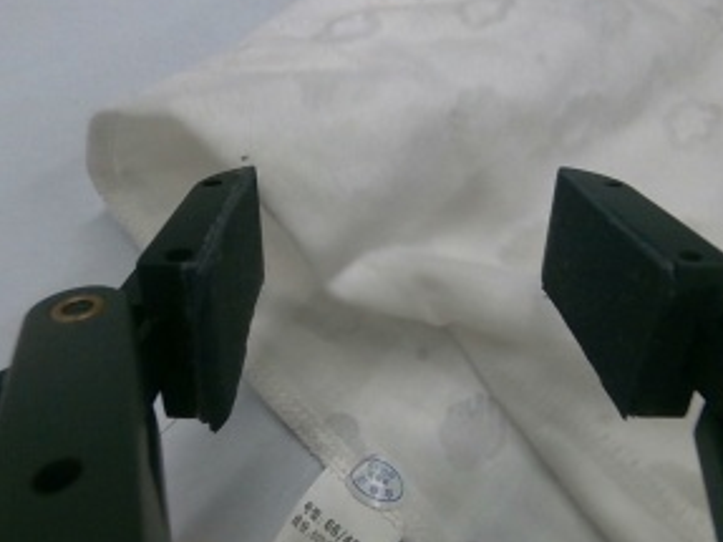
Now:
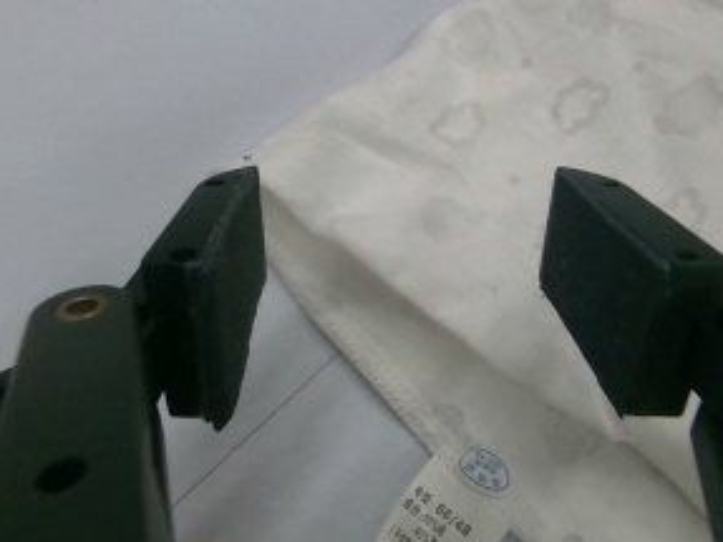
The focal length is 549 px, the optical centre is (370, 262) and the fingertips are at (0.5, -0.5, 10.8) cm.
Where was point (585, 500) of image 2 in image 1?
[485, 505]
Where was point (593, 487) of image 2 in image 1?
[493, 491]
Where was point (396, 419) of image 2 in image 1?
[289, 432]
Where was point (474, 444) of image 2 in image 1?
[368, 455]
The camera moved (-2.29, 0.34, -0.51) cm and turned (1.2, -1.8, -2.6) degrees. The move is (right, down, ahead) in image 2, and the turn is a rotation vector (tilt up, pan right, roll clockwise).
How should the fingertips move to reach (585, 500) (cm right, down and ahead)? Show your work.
Match in image 1: (485, 505)
Lens distortion: small
With the camera's turn undone = (485, 505) rotated by (-1.2, 1.8, 2.6) degrees = (493, 526)
Parallax in x = 493 - 585 = -92 px
Pixels from centre = 493 - 370 = 123 px
Depth = (focal length · move right - pixels from centre · move ahead) / parallax = (549 · (-2.29) - 123 · (-0.51)) / (-92) = (-1257.21 - (-62.73)) / (-92) = -1194.48 / (-92) = 13.0 cm
Right of the camera = (x - centre x) · depth / focal length = (585 - 370) · 13.0 / 549 = 5.1 cm
Down from the camera = (y - centre y) · depth / focal length = (500 - 262) · 13.0 / 549 = 5.6 cm
Offset = (right, down, depth) - fingertips = (5.1, 5.6, 13.0) - (0.5, -0.5, 10.8) = (4.6, 6.1, 2.2) cm
Between the fingers? no
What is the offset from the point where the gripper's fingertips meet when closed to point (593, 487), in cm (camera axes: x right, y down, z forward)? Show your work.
Match in image 1: (493, 491)
Lens distortion: small
With the camera's turn undone = (493, 491) rotated by (-1.2, 1.8, 2.6) degrees = (501, 512)
Parallax in x = 501 - 593 = -92 px
Pixels from centre = 501 - 370 = 131 px
Depth = (focal length · move right - pixels from centre · move ahead) / parallax = (549 · (-2.29) - 131 · (-0.51)) / (-92) = (-1257.21 - (-66.81)) / (-92) = -1190.4 / (-92) = 12.9 cm
Right of the camera = (x - centre x) · depth / focal length = (593 - 370) · 12.9 / 549 = 5.2 cm
Down from the camera = (y - centre y) · depth / focal length = (487 - 262) · 12.9 / 549 = 5.3 cm
Offset = (right, down, depth) - fingertips = (5.2, 5.3, 12.9) - (0.5, -0.5, 10.8) = (4.7, 5.8, 2.1) cm
Between the fingers? no
